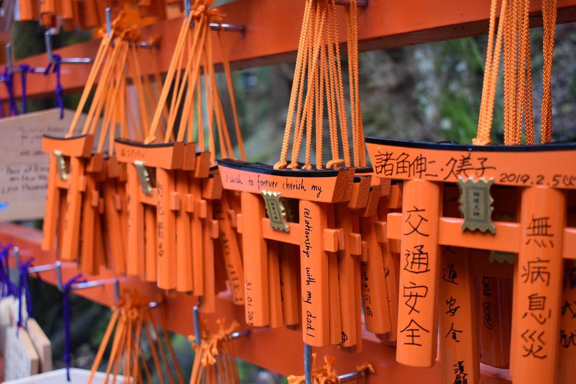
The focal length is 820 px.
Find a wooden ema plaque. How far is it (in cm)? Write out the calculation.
Position in the image: (299, 234)
Edges: (279, 170), (310, 344)
Size in pixels = sqrt((310 - 279)**2 + (344 - 170)**2) = 177 px
Physical size ~ 13.2 cm
Distance from the camera = focal length * physical size / size in pixels = 820 * 13.2 / 177 = 61.2 cm
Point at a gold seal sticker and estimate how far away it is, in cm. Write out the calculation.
Position in the image: (476, 204)
Edges: (471, 177), (481, 231)
Size in pixels = sqrt((481 - 471)**2 + (231 - 177)**2) = 55 px
Physical size ~ 3.5 cm
Distance from the camera = focal length * physical size / size in pixels = 820 * 3.5 / 55 = 52.2 cm
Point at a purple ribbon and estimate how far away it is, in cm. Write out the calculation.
Position in the image: (28, 292)
Edges: (24, 326), (25, 261)
Size in pixels = sqrt((25 - 24)**2 + (326 - 261)**2) = 65 px
Physical size ~ 8.1 cm
Distance from the camera = focal length * physical size / size in pixels = 820 * 8.1 / 65 = 102.2 cm
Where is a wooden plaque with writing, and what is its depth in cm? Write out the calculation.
Position in the image: (20, 355)
Edges: (15, 327), (22, 377)
Size in pixels = sqrt((22 - 15)**2 + (377 - 327)**2) = 50 px
Physical size ~ 6.0 cm
Distance from the camera = focal length * physical size / size in pixels = 820 * 6.0 / 50 = 98.4 cm
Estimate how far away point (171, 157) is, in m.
0.700
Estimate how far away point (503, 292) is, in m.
0.590
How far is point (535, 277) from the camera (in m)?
0.515
